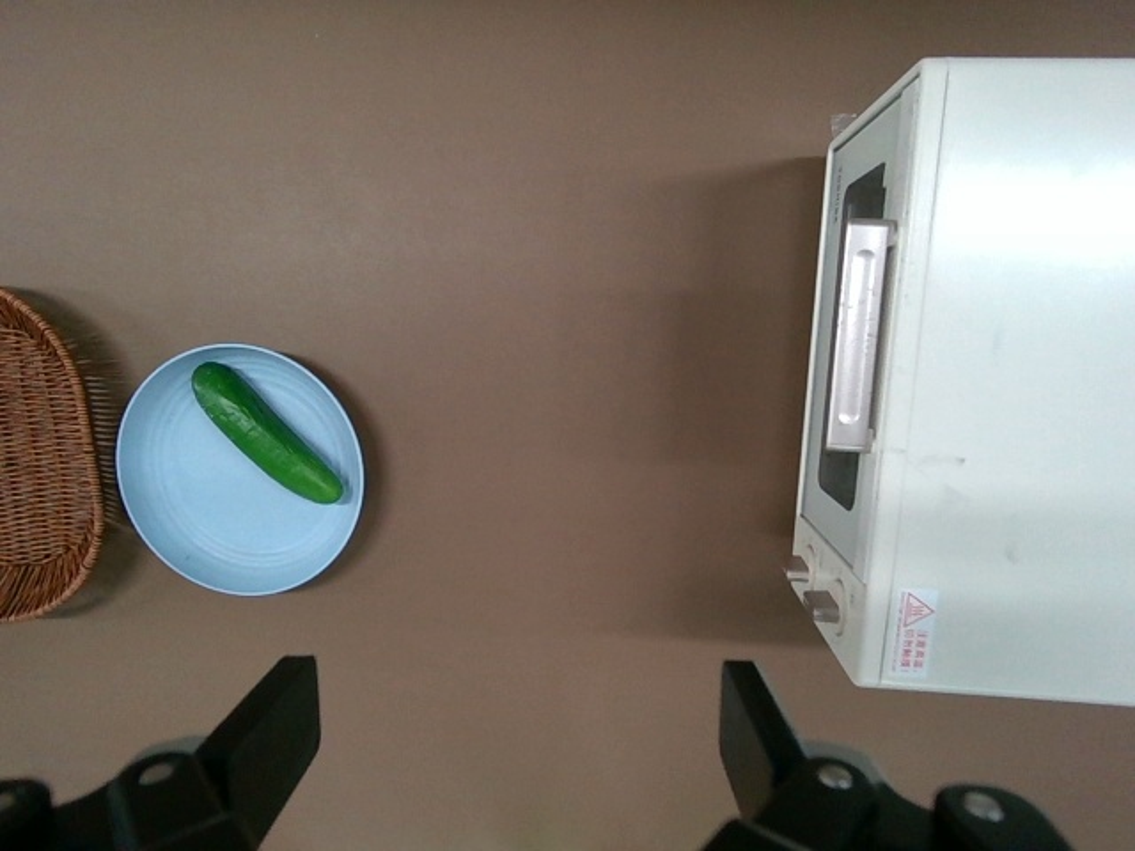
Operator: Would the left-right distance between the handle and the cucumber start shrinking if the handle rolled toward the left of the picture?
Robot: yes
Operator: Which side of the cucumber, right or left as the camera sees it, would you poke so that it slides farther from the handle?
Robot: right
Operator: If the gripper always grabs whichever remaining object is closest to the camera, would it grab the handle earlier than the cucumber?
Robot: yes
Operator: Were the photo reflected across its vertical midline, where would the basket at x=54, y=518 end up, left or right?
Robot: right
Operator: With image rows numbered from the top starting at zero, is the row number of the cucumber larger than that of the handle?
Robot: yes
